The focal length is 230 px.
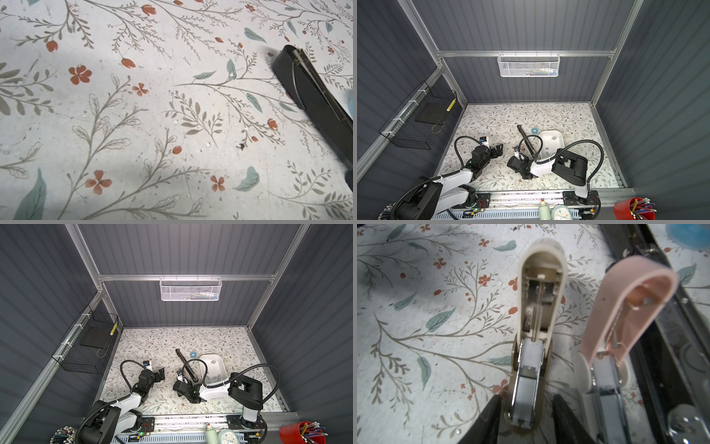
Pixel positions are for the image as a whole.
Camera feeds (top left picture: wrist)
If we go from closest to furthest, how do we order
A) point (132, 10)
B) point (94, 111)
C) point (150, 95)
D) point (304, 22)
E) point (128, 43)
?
1. point (94, 111)
2. point (150, 95)
3. point (128, 43)
4. point (132, 10)
5. point (304, 22)

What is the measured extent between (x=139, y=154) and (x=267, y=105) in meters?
0.141

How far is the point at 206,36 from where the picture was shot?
25.6cm

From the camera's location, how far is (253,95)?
233mm

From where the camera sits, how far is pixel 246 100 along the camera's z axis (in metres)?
0.227

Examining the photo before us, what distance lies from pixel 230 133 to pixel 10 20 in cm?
19.1

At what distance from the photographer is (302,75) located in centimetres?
23.4

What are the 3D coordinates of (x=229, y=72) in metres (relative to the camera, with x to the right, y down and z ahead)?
(0.056, -0.036, 0.240)

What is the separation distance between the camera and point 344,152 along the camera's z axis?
0.214 metres

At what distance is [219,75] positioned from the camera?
0.760 ft

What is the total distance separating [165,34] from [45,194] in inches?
6.53

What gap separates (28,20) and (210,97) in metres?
0.159

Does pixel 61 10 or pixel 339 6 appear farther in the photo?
pixel 339 6

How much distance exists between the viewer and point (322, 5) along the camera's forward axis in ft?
1.329

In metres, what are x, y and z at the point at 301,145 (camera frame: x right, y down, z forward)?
(0.124, 0.032, 0.220)

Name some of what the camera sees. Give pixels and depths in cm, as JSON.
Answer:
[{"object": "black stapler", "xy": [329, 111], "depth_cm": 21.9}]

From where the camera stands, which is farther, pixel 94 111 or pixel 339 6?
pixel 339 6

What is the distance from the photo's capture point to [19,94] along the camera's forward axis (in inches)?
6.42
